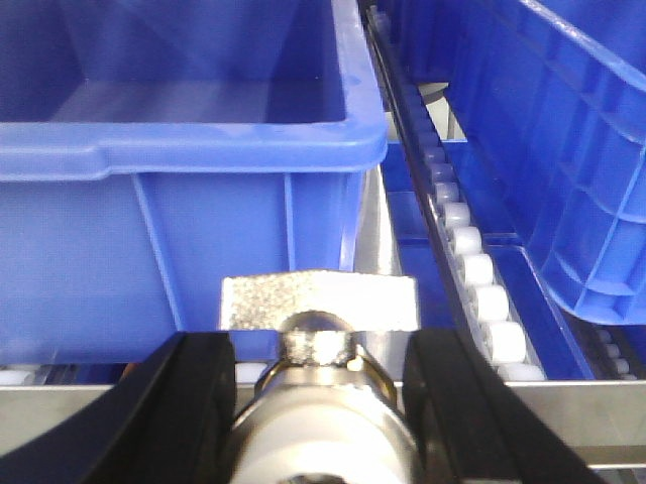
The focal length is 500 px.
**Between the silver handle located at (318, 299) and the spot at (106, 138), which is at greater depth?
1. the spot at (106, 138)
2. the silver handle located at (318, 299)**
1

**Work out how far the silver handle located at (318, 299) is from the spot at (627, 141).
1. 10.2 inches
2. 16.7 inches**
1

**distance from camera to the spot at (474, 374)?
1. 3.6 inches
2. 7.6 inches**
1

